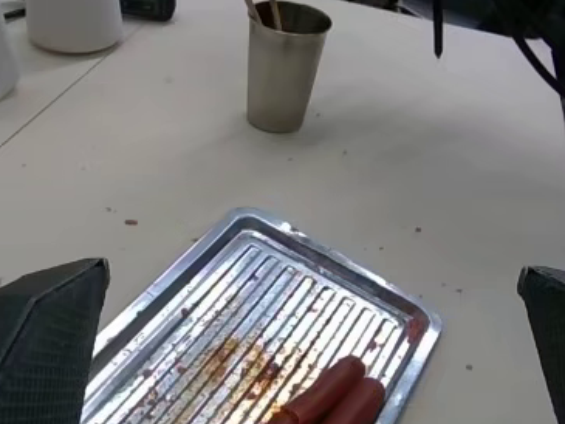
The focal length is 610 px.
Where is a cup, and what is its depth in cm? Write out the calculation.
Pixel: (285, 54)
Edge pixels: (260, 127), (295, 4)
Apparent span = sqrt((295 - 260)^2 + (127 - 4)^2) = 128 px
Physical span ≈ 9.5 cm
Depth = focal length * physical span / apparent span = 610 * 9.5 / 128 = 45.3 cm
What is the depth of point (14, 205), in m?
0.38
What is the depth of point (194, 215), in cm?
38.6
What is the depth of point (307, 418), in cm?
26.7
